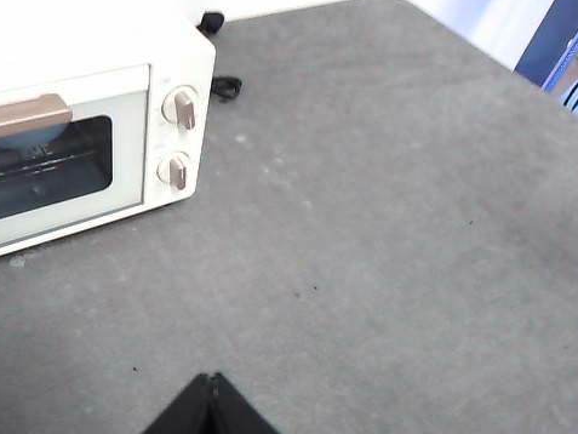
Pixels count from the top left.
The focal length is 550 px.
Input: Before grasping the cream-white boxy Toshiba toaster oven, what lateral and vertical alignment move is needed? Report lengths in mm. No need to be exact. Positive means right and up.
Output: -130, +38
Input: remaining fingertip advance to the cream-white boxy Toshiba toaster oven? Report lengths in mm. No need to be exact.
Output: 317
